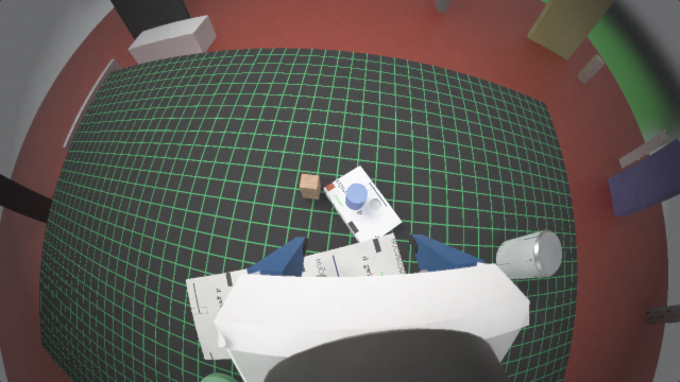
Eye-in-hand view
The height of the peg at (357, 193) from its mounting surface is 38 millimetres.
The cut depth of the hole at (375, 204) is 9 millimetres.
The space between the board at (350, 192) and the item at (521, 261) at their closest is 198 millimetres.
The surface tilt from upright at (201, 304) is 90°.
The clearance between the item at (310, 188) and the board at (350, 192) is 6 millimetres.
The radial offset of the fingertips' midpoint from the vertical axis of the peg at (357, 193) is 92 millimetres.
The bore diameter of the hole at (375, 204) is 20 millimetres.
